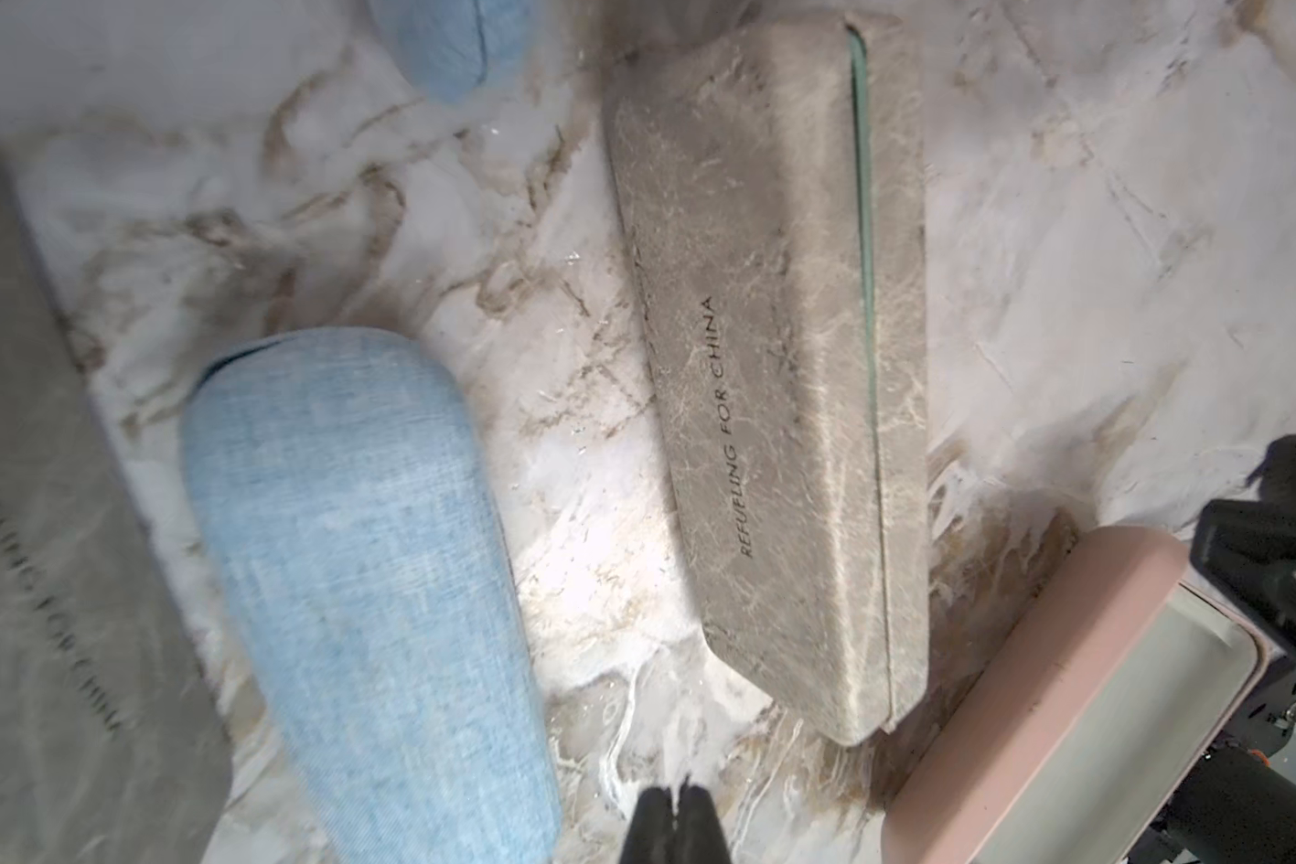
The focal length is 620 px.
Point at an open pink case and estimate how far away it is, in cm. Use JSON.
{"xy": [1047, 657], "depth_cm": 22.7}
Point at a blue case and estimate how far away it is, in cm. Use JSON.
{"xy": [362, 622], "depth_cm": 13.5}
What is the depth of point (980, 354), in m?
0.22
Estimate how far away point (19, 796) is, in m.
0.11
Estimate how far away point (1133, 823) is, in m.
0.26
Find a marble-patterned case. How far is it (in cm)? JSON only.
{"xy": [781, 373], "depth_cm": 13.0}
